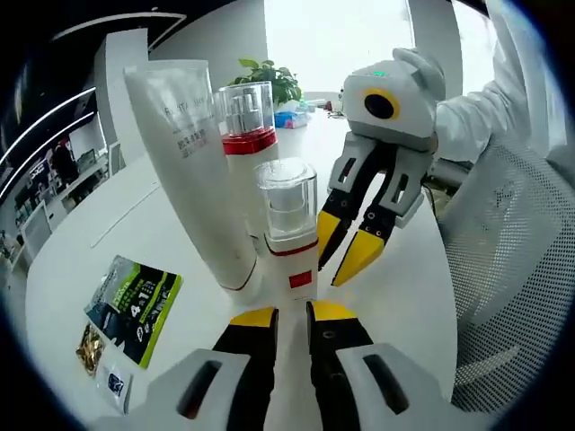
Depth comparison of the white table at (x=135, y=224) and the tall white tube at (x=192, y=162): the farther is the white table.
The picture puts the spot at pixel (x=352, y=258) at a depth of 5.1 inches.
The range from the camera to the spot at pixel (x=251, y=158) is 4.8 inches.
The estimated depth of the spot at pixel (x=391, y=303) from the camera is 5.7 inches.
From where the picture was taken, the spot at pixel (x=181, y=225) is about 10.1 inches away.
